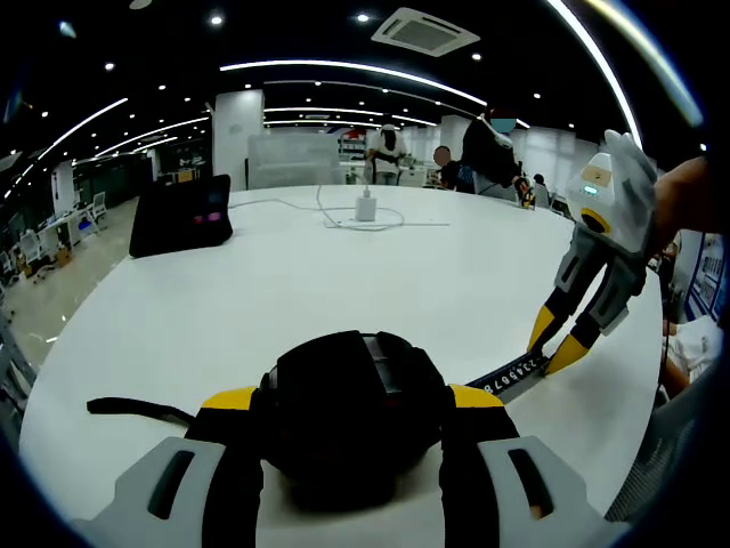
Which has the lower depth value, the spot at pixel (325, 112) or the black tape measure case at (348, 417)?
black tape measure case at (348, 417)
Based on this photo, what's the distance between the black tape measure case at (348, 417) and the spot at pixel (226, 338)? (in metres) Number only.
0.17
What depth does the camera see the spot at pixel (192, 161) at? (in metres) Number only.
3.70
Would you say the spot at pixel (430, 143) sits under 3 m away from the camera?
no
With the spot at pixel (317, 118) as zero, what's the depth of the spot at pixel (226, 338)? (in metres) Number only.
-4.66
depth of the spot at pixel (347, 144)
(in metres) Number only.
4.90
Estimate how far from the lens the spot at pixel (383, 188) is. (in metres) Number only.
1.01
